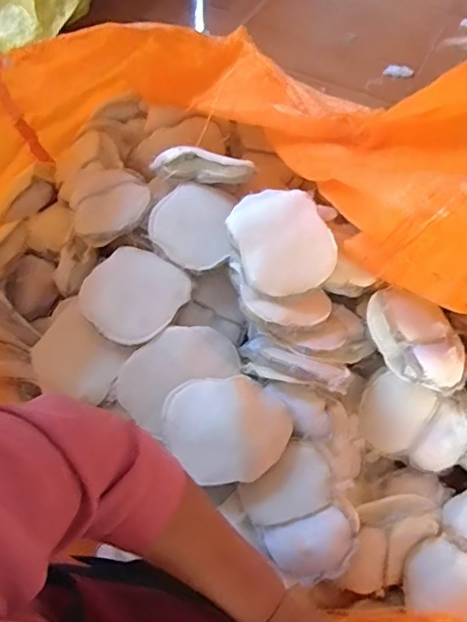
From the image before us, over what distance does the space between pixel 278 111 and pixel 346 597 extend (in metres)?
0.75

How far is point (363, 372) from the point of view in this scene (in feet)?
2.77

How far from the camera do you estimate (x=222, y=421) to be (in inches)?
27.30

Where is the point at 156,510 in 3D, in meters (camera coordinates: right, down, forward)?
(-0.058, 0.151, 0.383)

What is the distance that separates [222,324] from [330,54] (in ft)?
4.20

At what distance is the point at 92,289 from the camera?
771 millimetres

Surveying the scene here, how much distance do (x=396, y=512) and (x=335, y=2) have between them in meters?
1.56

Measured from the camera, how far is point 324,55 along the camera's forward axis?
1.69 m

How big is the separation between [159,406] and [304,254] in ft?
1.00

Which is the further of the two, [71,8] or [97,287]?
[71,8]

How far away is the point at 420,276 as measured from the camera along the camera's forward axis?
530 mm

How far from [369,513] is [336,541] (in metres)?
0.10

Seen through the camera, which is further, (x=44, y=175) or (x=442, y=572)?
(x=44, y=175)

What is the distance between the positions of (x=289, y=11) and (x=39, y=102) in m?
1.16

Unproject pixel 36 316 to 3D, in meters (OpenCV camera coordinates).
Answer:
(-0.358, 0.011, 0.923)

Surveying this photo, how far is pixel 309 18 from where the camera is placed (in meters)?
1.67

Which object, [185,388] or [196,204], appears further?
[196,204]

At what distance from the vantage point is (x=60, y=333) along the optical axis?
2.516 ft

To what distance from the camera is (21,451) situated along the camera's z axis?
279mm

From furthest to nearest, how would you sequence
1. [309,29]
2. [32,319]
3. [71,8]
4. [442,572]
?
[309,29]
[71,8]
[32,319]
[442,572]

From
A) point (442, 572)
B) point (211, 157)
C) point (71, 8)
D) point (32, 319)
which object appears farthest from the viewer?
point (71, 8)

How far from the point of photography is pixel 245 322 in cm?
85.2

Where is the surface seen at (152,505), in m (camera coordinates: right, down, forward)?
(-0.061, 0.147, 0.381)
